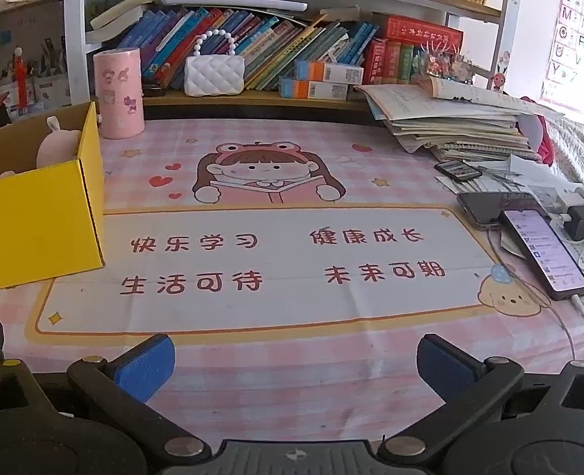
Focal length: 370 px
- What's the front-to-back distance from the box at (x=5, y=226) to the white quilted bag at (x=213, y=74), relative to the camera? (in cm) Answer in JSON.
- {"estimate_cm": 44.6}
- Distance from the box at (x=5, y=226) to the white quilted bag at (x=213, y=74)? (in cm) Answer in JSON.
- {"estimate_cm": 56.2}
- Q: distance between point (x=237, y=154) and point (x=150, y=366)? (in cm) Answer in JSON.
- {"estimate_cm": 52.7}
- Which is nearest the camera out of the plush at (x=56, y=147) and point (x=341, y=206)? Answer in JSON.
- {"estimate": "plush at (x=56, y=147)"}
